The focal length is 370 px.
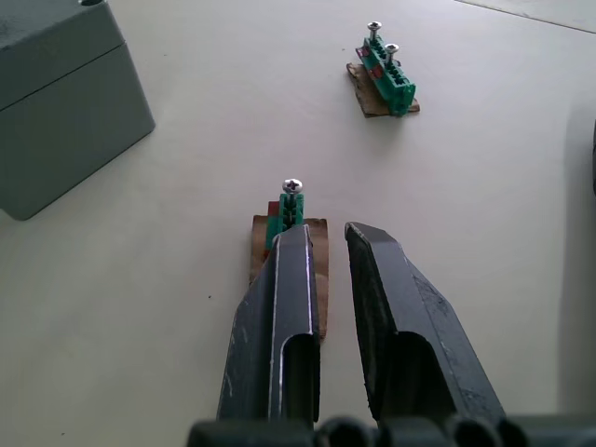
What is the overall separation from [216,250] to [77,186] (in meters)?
0.07

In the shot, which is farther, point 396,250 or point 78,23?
point 78,23

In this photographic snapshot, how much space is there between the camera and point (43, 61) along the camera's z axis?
4.70 inches

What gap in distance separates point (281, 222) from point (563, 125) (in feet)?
0.44

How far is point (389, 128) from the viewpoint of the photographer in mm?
165

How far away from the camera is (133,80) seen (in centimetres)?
15.1

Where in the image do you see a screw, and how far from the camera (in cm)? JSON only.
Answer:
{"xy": [292, 186], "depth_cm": 13.6}

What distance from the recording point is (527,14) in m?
0.21

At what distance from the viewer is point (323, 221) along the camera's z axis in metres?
0.13

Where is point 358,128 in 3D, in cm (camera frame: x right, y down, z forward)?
(2.7, -4.2, 16.5)

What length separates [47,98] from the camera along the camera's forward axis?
12.6cm

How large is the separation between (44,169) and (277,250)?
115 mm

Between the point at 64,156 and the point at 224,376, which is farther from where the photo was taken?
the point at 64,156

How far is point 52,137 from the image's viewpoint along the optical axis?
0.14 metres

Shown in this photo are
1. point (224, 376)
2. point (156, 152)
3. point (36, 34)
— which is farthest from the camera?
point (156, 152)

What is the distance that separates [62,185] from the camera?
15.0 cm

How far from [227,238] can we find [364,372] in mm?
77

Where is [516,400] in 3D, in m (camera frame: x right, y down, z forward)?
(0.061, 0.050, 0.100)
